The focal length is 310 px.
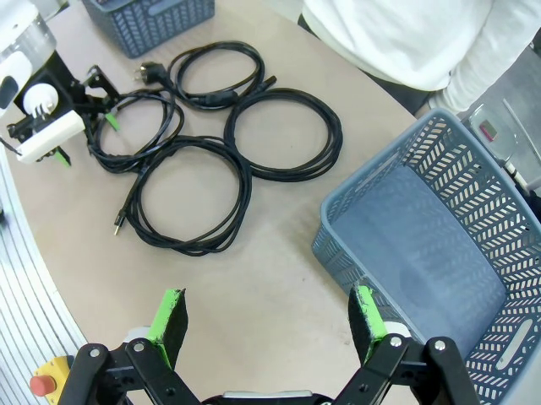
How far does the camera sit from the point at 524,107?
164.3 cm

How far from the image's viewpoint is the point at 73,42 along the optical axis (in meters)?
0.503

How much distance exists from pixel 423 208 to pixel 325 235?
0.674 ft

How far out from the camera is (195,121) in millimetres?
437

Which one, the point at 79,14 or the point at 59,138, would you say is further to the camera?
the point at 79,14

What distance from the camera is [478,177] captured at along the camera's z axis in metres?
0.323

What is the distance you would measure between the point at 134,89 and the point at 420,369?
21.09 inches

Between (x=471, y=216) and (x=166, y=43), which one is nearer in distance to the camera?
(x=471, y=216)

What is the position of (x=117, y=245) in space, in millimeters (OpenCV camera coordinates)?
(-206, 46, 373)

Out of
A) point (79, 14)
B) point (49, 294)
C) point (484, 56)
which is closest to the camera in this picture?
point (484, 56)

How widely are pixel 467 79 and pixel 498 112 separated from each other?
5.674 ft

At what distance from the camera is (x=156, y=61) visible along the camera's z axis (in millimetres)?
479

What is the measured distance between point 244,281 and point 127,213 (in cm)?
17.8

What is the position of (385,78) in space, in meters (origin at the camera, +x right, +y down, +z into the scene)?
(0.200, -0.231, 0.475)

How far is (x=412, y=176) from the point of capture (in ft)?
1.374

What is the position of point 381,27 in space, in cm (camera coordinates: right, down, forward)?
(18.4, -30.5, 42.0)

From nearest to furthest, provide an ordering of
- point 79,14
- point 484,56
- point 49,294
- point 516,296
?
point 516,296 → point 484,56 → point 49,294 → point 79,14

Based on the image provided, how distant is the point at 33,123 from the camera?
0.734ft

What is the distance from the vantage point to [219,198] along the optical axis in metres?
0.400

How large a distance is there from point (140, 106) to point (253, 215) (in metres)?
0.262

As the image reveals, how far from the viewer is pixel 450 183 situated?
372 millimetres

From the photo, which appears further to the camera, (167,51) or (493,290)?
(167,51)

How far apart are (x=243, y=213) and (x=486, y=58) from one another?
470 mm
